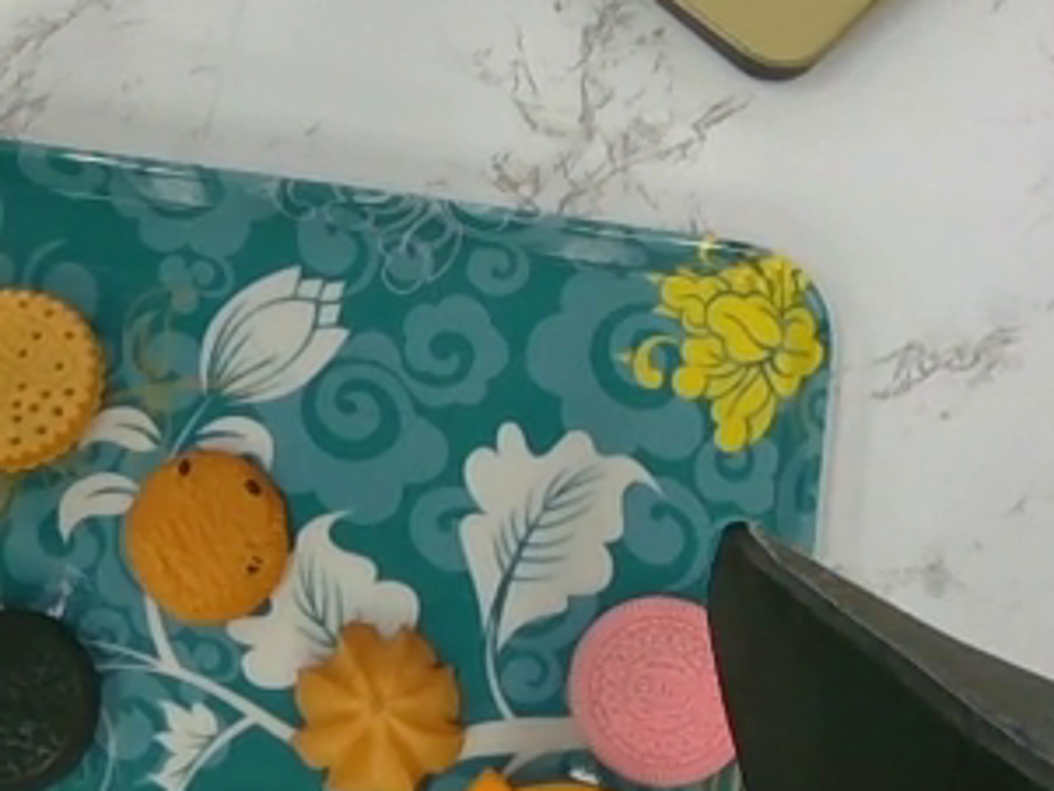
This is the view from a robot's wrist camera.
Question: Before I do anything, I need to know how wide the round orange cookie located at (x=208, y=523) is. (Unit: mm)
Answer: 41 mm.

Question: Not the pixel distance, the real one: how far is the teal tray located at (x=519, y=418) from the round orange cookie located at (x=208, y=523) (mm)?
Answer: 83 mm.

